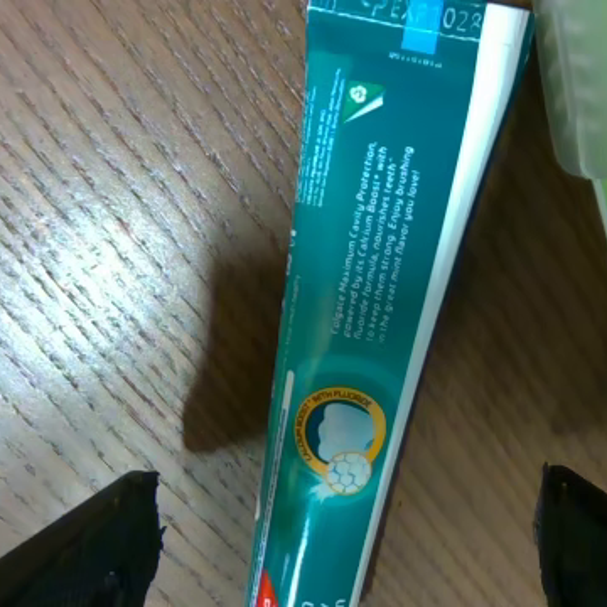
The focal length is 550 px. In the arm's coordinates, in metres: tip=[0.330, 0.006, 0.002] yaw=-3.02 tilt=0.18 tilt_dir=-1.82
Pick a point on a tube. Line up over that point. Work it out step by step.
Tube: pixel (412, 61)
Going straight down, the gripper lands at: (330, 498)
Offset right in the picture ≈ 0.013 m
Offset up in the picture ≈ 0.071 m
Picture right, in the arm's axes = (cos(yaw), sin(yaw)) = (cos(-3.02), sin(-3.02)) = (-0.993, -0.121)
Picture up, in the arm's axes = (-sin(yaw), cos(yaw)) = (0.121, -0.993)
Move = offset right × picture right + offset up × picture up = 0.013 × (-0.993, -0.121) + 0.071 × (0.121, -0.993) = (-0.004, -0.072) m
Target = tip + move = (0.330, 0.006) + (-0.004, -0.072) = (0.326, -0.066) m
Length of the move = √((-0.004)² + (-0.072)²) = 0.072 m
Lined up before moving (within 0.02 m)? 0.072 ≥ 0.02, so no
